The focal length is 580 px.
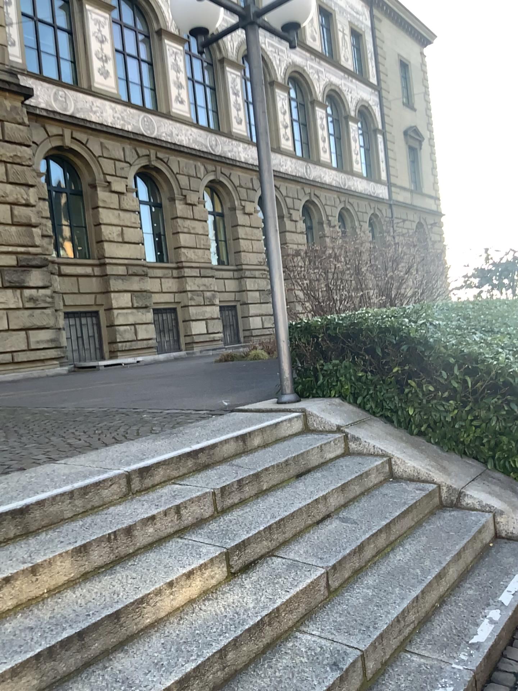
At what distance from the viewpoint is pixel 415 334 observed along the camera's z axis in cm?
449

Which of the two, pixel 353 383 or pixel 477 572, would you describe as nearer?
pixel 477 572

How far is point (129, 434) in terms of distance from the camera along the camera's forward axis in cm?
405

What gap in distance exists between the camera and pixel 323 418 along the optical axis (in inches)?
173

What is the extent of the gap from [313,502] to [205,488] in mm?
612

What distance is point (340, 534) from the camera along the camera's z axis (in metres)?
3.00

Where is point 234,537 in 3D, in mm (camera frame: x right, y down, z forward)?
(-110, 945, 2742)

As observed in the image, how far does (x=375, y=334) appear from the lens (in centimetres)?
472

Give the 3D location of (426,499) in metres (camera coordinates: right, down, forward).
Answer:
(1.04, 1.00, 3.57)

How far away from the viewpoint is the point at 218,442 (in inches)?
144

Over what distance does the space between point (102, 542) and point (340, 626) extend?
3.50ft

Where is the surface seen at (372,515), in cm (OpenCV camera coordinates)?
(64, 99, 323)

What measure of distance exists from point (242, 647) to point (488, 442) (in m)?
2.59

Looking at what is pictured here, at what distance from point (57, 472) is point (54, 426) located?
4.81ft

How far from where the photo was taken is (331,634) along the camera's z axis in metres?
2.33

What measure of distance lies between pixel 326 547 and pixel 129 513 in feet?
3.20

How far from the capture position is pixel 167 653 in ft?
6.74

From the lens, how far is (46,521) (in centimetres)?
260

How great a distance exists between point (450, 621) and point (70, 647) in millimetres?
1653
